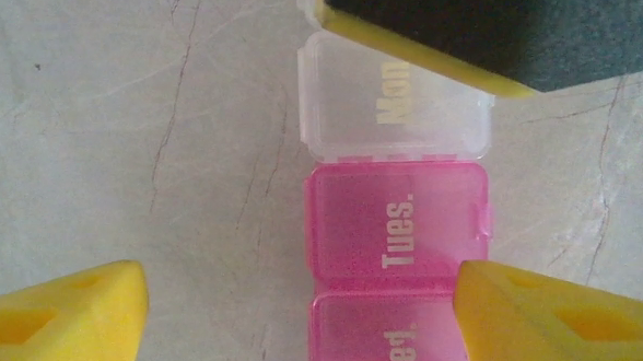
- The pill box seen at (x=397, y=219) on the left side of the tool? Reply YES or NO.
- NO.
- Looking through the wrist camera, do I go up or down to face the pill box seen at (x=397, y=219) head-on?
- Up.
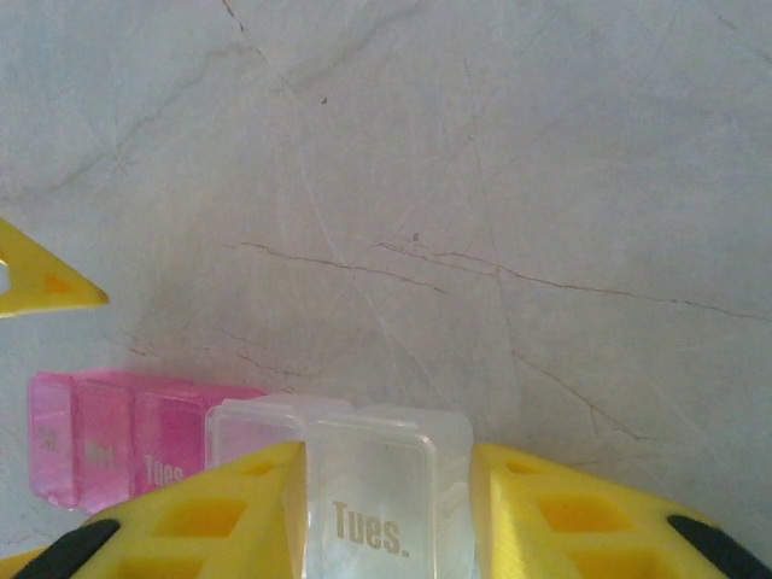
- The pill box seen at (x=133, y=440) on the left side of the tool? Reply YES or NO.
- YES.
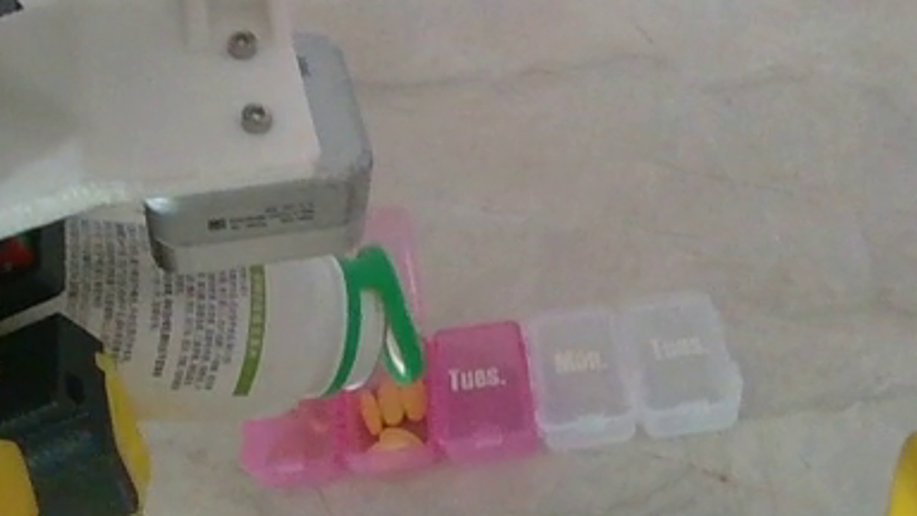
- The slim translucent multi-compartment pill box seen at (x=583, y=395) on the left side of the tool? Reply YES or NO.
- NO.
